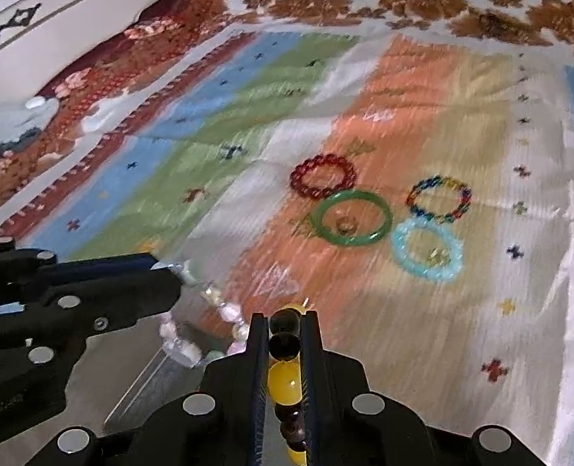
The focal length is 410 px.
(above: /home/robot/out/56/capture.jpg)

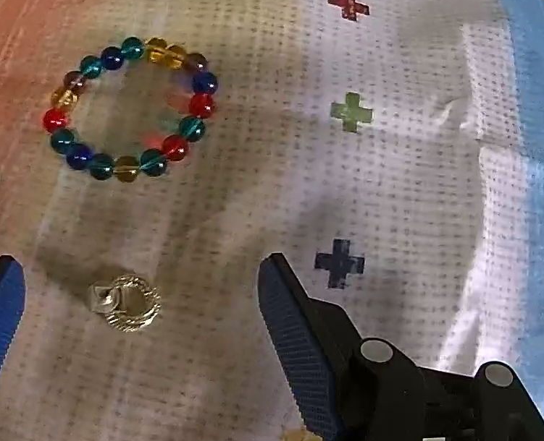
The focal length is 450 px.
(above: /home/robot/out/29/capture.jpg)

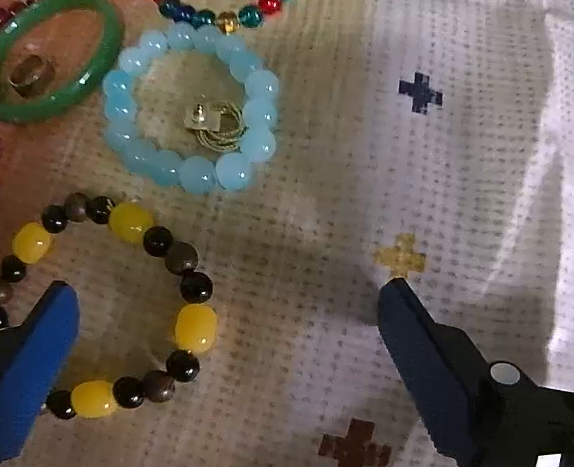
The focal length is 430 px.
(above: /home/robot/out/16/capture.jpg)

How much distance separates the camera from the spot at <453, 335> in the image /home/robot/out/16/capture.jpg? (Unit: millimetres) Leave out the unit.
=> 90
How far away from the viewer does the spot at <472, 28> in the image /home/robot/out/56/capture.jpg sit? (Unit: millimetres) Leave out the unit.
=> 656
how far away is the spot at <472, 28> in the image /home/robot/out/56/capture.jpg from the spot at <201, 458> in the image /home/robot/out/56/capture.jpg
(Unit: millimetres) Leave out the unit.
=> 827
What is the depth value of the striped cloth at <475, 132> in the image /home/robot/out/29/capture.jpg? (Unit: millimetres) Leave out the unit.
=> 166
